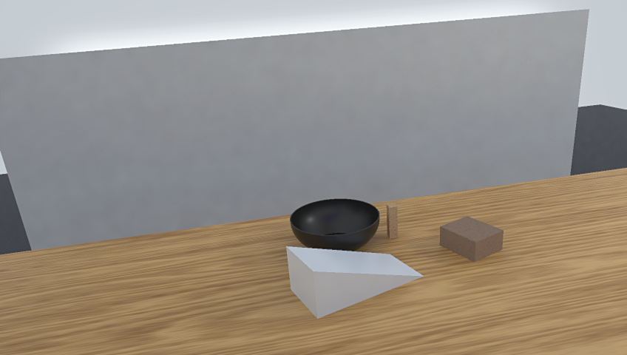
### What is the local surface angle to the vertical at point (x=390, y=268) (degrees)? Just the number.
68

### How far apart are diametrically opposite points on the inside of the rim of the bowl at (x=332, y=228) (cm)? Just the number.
14

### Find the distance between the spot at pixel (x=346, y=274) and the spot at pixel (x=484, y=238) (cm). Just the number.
23

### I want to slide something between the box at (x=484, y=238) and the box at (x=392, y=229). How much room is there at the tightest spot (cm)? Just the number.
7

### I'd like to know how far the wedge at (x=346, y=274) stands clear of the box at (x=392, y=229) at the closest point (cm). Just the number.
5

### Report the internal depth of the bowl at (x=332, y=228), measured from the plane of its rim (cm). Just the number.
5

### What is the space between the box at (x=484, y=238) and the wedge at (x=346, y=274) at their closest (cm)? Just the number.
8

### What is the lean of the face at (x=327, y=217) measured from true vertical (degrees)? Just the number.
36

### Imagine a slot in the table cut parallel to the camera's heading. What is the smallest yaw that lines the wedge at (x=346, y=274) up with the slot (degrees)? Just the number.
64

